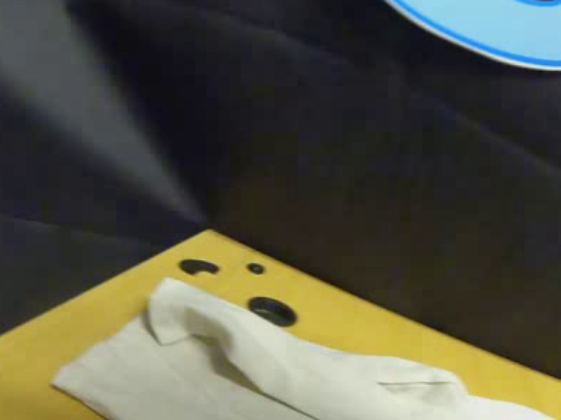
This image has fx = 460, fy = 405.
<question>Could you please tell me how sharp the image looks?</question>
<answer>The image is rather soft and slightly blurry, with little fine detail.</answer>
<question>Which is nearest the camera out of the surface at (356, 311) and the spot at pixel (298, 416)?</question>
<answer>The spot at pixel (298, 416) is nearer.</answer>
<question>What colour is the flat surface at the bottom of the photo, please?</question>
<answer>Yellow</answer>
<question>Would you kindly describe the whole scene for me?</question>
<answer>A crumpled white cloth lies on a yellow surface that has a few dark round holes or marks near its corner. Behind it is a dark, creased backdrop with a lighter grey patch at the upper left. Part of a rounded light blue object with a darker blue line near its edge shows at the upper right.</answer>
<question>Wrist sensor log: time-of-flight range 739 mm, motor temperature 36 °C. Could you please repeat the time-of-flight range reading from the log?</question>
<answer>739 mm</answer>
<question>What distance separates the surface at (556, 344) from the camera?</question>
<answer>Somewhere near 46.0 cm.</answer>
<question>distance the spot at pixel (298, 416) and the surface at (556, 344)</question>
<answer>About 36.7 cm.</answer>
